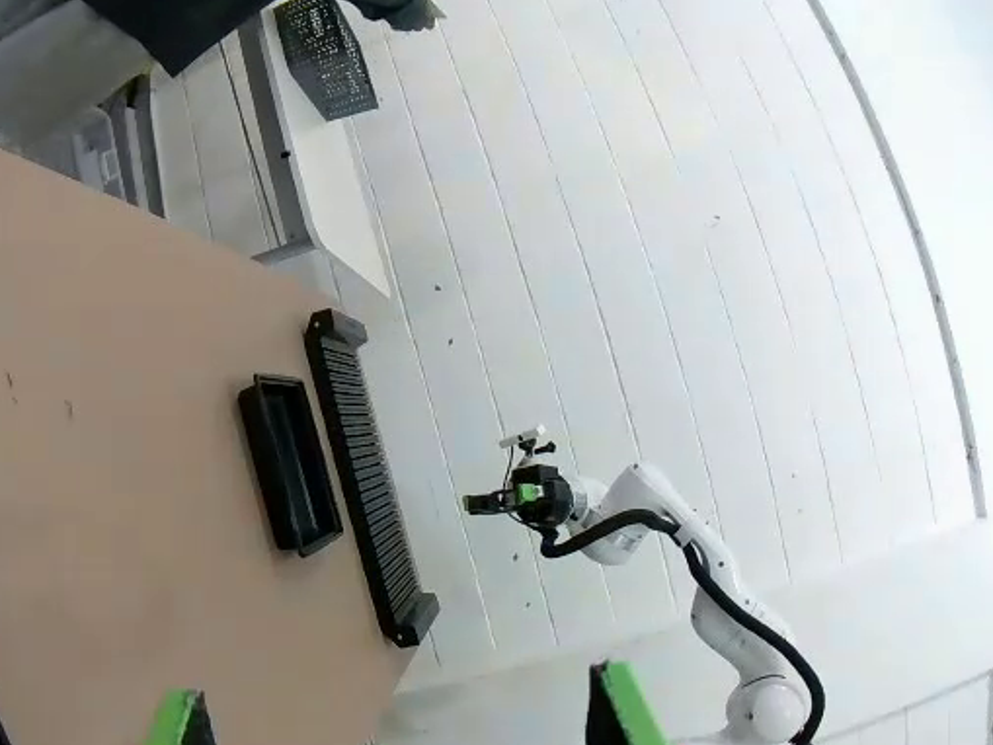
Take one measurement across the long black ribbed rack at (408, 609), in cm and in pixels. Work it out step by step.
Actual span ≈ 47.7 cm
Opposite edges: (327, 311), (416, 645)
Span in pixels = sqrt((416 - 327)^2 + (645 - 311)^2) = 346 px
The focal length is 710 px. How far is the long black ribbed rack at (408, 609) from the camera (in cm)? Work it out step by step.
Distance from the camera = focal length * actual span / span in pixels = 710 * 47.7 / 346 = 97.9 cm
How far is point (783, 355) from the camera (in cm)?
194.5
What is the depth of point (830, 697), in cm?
196.4
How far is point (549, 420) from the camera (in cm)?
209.8
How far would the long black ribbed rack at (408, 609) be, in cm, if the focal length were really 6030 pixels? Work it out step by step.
Distance from the camera = focal length * actual span / span in pixels = 6030 * 47.7 / 346 = 831.3 cm
